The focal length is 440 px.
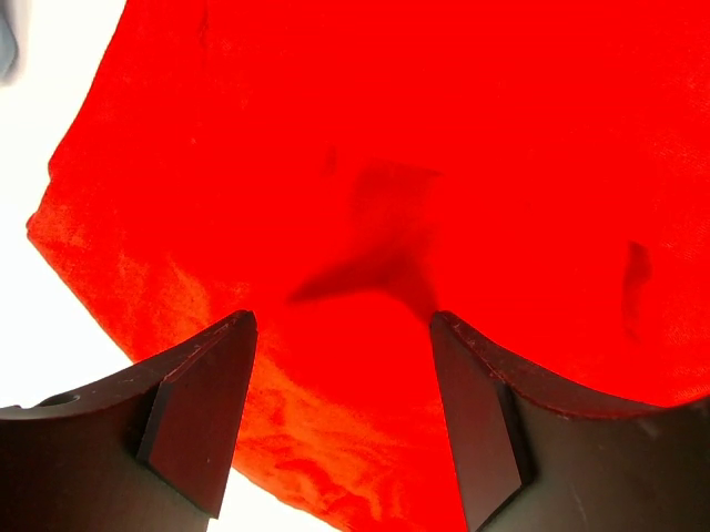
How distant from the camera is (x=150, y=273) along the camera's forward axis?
170mm

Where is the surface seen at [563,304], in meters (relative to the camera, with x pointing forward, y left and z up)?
(0.145, -0.069, -0.011)

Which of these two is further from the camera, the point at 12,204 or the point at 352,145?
the point at 12,204

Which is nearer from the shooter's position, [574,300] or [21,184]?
[574,300]

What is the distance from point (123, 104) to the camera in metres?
0.14

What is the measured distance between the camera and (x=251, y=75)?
0.426ft

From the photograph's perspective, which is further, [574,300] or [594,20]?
[574,300]

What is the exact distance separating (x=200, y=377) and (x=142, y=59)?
0.10 meters

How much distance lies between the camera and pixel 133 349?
0.615ft

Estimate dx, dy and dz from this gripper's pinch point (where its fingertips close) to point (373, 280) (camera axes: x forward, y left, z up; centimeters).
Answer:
(0.6, -1.1, 1.3)

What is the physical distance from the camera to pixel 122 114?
144mm

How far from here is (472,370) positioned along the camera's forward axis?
0.12 metres

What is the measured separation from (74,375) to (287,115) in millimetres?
181

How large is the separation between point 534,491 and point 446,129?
95 mm

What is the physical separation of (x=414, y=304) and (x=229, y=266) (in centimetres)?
7.1

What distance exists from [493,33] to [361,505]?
21.0cm

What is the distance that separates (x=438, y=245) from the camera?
145mm

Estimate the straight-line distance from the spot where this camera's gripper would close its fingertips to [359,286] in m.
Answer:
0.01

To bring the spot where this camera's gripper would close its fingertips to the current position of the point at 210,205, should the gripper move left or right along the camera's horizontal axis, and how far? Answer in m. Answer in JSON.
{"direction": "left", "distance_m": 0.047}

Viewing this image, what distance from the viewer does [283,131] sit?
0.14 meters

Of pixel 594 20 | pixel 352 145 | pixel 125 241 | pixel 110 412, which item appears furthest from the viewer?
pixel 125 241

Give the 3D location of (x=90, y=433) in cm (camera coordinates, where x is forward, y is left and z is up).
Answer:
(7.0, 4.3, -2.6)

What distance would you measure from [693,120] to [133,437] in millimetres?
152

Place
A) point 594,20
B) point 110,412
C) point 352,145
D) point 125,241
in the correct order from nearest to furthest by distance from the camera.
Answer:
point 110,412
point 594,20
point 352,145
point 125,241

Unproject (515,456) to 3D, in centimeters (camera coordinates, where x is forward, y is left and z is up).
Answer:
(8.6, -3.1, -3.7)

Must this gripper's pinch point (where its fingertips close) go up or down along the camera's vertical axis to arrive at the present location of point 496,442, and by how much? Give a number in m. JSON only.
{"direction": "down", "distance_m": 0.023}

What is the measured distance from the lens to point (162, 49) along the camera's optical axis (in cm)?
13.2
